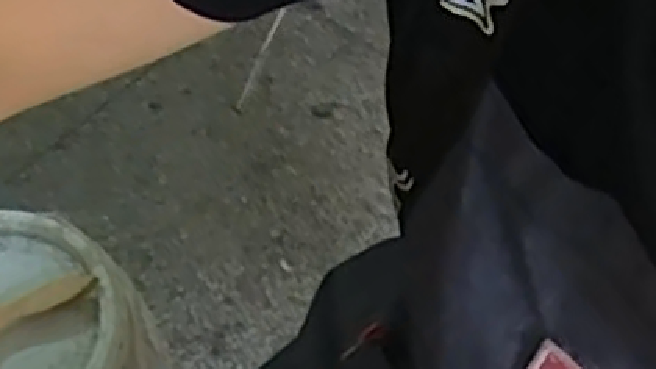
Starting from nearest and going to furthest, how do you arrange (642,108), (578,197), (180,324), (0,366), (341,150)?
(642,108) < (578,197) < (0,366) < (180,324) < (341,150)

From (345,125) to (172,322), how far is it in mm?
430

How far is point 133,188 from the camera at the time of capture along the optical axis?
4.757 feet

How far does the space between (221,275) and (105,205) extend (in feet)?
0.754

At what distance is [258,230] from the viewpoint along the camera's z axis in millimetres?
1468

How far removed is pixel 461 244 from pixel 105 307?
1.870 ft

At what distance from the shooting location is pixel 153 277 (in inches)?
52.94

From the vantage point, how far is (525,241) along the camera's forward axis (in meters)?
0.280

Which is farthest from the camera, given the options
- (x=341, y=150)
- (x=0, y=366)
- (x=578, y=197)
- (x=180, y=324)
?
(x=341, y=150)

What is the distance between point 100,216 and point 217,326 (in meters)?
0.284

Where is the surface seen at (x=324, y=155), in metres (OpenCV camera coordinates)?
(-0.007, -0.045, 1.455)

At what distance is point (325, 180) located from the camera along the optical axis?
56.15 inches

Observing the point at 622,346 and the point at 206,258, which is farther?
the point at 206,258

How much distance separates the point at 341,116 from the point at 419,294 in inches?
47.58

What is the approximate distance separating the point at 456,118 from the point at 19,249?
65.2cm

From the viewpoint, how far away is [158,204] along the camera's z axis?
148.2cm

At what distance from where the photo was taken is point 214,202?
4.743ft

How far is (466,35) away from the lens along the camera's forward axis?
275 mm

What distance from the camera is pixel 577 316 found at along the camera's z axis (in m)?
0.280

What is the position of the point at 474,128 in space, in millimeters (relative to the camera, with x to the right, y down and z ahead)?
(43, -16, 284)

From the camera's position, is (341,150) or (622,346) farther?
(341,150)

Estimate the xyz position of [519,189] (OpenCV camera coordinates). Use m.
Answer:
(0.054, 0.002, 0.273)
